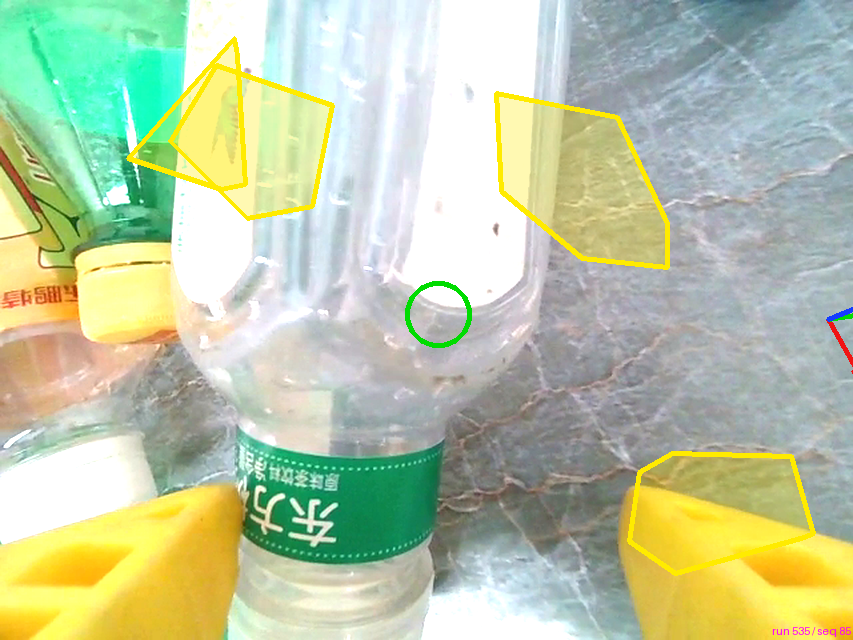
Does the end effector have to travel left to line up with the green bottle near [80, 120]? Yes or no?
Yes.

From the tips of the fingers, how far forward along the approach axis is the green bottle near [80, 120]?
43 mm.

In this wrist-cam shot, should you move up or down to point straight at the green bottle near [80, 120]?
Up.

